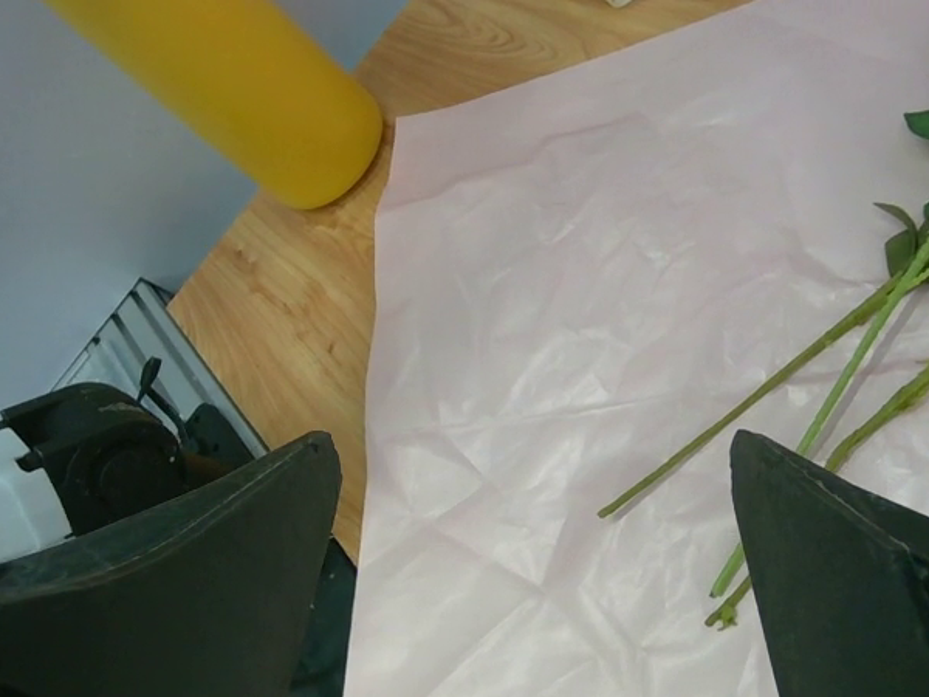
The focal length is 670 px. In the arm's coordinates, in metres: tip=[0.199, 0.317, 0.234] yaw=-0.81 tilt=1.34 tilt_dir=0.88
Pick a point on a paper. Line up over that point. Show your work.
Paper: pixel (635, 231)
Going straight down, the gripper lands at: (718, 571)
Error right in the image ≈ -0.027 m
Error up in the image ≈ 0.208 m
Image right, in the arm's axes = (cos(yaw), sin(yaw)) = (cos(-0.81), sin(-0.81)) = (0.689, -0.724)
Image up, in the arm's axes = (-sin(yaw), cos(yaw)) = (0.724, 0.689)
Move = error right × image right + error up × image up = -0.027 × (0.689, -0.724) + 0.208 × (0.724, 0.689) = (0.132, 0.163) m
Goal = tip + move = (0.199, 0.317) + (0.132, 0.163) = (0.331, 0.480) m
Distance to move = √(0.132² + 0.163²) = 0.210 m
Already lined up (within 0.02 m)? 0.210 ≥ 0.02, so no
